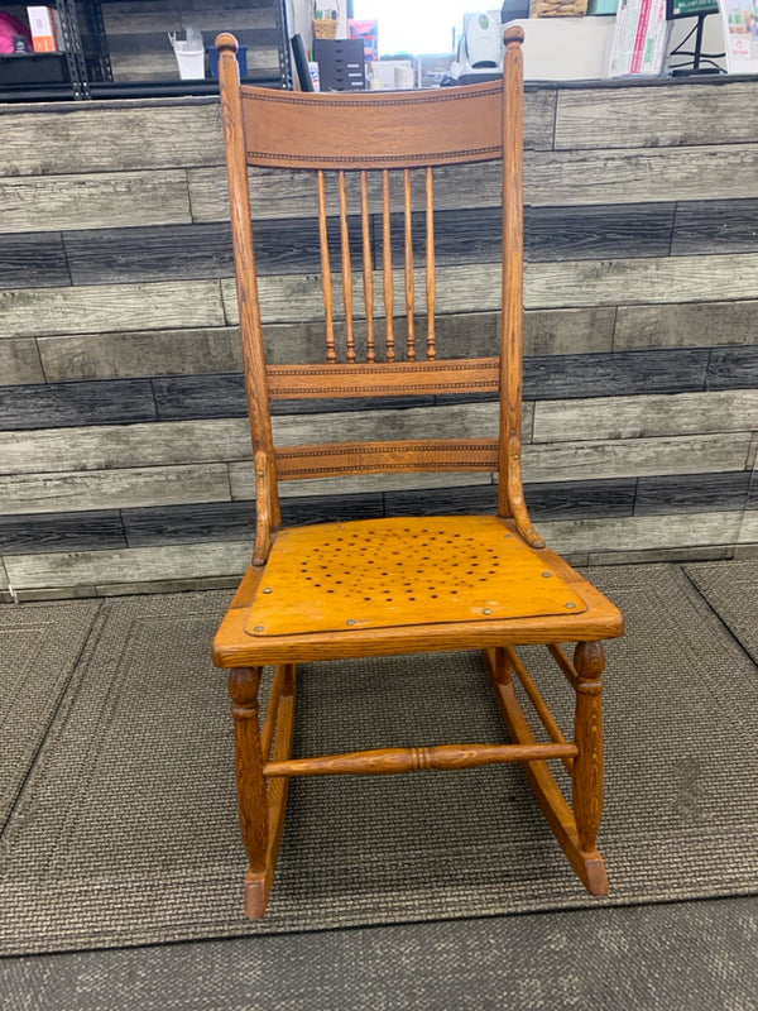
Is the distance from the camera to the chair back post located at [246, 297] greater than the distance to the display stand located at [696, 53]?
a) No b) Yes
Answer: a
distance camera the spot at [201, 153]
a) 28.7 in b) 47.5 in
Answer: b
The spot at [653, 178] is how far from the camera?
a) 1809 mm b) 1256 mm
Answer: b
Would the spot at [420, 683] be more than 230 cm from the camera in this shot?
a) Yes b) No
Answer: b
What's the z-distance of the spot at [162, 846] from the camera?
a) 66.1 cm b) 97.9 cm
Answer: b
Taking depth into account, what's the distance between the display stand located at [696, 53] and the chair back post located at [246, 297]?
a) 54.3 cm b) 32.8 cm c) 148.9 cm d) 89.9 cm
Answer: d
